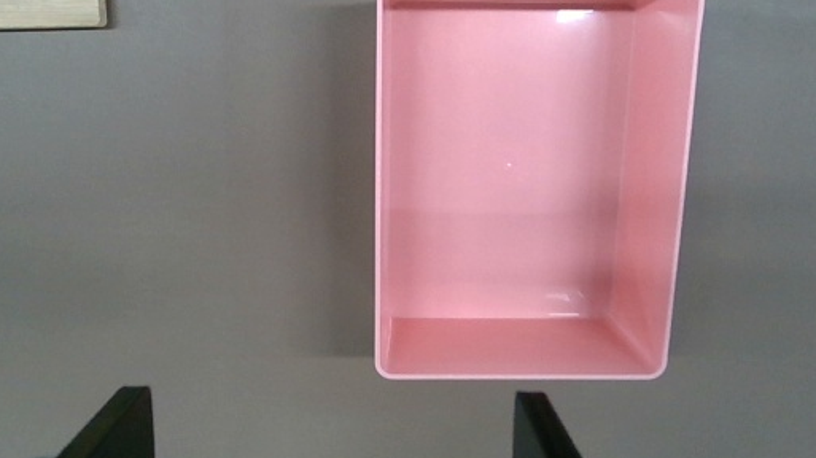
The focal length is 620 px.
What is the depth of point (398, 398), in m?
0.618
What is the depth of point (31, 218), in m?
0.581
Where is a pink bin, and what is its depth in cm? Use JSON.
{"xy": [536, 104], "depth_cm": 56.0}
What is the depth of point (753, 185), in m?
0.574
